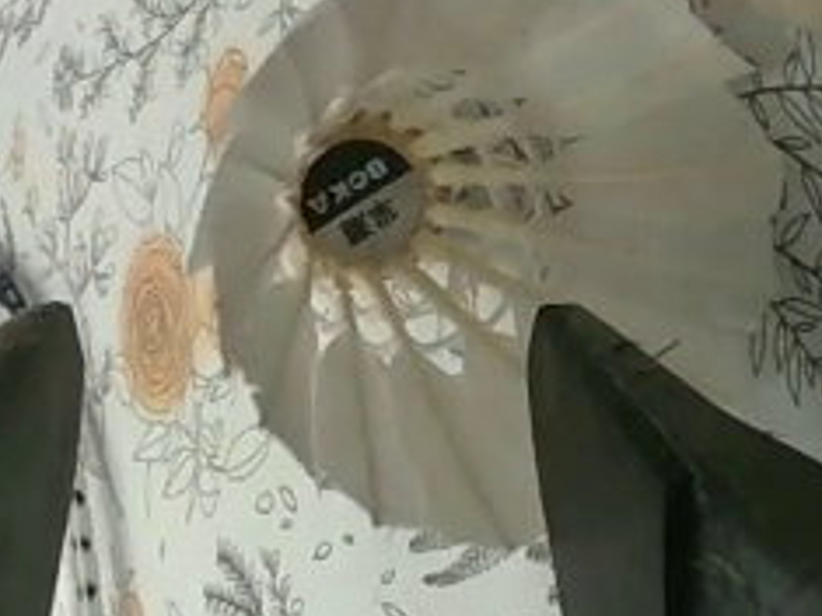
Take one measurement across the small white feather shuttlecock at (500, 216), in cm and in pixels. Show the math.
Physical size ≈ 6.7 cm
Edge pixels: (255, 398), (728, 49)
Size in pixels = √((728 − 255)² + (398 − 49)²) = 588 px
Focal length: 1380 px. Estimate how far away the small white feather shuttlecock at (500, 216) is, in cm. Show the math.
Depth = focal length × physical size / size in pixels = 1380 × 6.7 / 588 = 15.7 cm
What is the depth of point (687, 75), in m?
0.16
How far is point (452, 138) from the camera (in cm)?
15.6
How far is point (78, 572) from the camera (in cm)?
32.4
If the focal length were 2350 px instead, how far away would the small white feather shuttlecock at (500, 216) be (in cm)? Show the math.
Depth = focal length × physical size / size in pixels = 2350 × 6.7 / 588 = 26.8 cm
